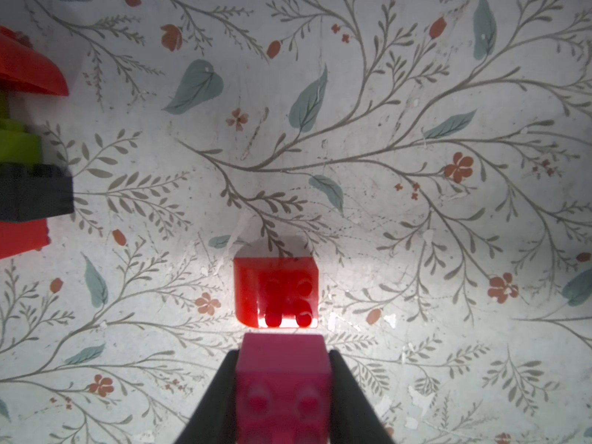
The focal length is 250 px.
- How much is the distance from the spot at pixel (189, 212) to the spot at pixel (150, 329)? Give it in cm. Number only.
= 7.3
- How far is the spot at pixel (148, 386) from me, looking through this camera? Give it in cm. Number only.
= 15.3
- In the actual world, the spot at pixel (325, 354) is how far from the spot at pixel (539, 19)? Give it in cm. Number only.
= 18.7
